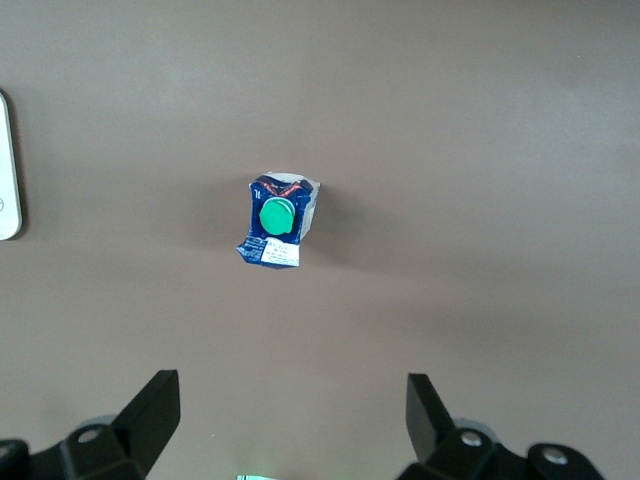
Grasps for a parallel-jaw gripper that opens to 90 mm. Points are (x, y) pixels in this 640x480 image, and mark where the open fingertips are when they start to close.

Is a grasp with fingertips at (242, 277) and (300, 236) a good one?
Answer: No

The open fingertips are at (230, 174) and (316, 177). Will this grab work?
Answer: No

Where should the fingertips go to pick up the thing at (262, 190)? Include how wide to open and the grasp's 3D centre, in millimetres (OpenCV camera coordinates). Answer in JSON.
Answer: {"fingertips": [[244, 218], [313, 228]], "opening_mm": 69, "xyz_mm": [-43, -18, 379]}

